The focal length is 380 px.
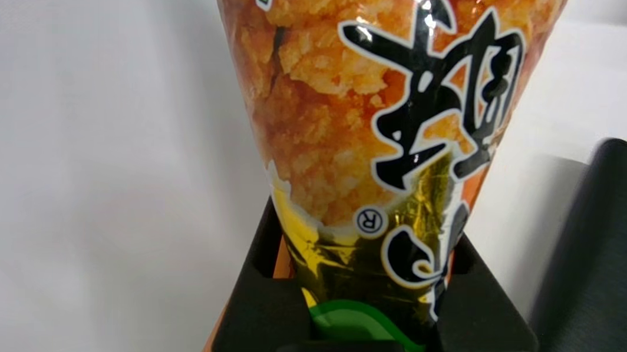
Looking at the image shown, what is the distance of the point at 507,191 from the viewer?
0.980 feet

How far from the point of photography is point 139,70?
0.352m

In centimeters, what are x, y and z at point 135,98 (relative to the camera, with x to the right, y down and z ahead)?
(-16.3, -7.1, 35.0)

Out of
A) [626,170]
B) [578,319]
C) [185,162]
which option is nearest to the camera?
[578,319]

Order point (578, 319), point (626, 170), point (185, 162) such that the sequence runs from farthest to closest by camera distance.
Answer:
point (185, 162) → point (626, 170) → point (578, 319)

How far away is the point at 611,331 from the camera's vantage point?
19.5 centimetres

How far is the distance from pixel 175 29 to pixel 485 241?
327mm

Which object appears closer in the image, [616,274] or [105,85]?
[616,274]

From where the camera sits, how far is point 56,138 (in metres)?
0.337

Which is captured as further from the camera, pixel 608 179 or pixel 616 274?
pixel 608 179

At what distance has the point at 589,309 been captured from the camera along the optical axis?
8.01 inches

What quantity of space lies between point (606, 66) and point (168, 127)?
0.395m

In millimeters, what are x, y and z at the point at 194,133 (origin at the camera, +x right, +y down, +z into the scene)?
(-103, -36, 330)

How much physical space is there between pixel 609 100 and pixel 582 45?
0.079 metres

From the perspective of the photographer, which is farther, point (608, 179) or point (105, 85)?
point (105, 85)

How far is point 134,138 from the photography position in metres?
0.342

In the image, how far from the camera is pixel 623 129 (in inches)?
11.48

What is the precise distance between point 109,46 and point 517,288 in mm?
395

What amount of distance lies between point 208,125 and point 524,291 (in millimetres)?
277

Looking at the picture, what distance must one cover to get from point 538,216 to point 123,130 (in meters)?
0.351

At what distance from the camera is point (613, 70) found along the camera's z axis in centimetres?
32.8

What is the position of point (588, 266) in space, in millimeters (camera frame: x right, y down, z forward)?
(160, 53, 215)

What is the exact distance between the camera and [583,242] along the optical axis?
222 mm
